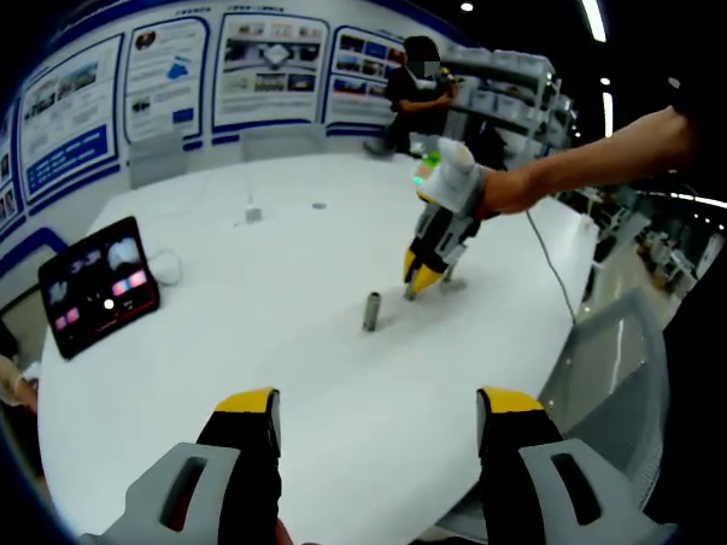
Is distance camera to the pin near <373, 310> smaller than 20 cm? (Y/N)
N.
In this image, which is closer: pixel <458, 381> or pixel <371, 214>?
Pixel <458, 381>.
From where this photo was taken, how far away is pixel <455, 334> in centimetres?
33.3 cm.
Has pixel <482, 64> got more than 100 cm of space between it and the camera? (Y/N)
Y.
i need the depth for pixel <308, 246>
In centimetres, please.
46.3 cm.
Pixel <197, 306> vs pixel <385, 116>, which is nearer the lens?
Pixel <197, 306>.
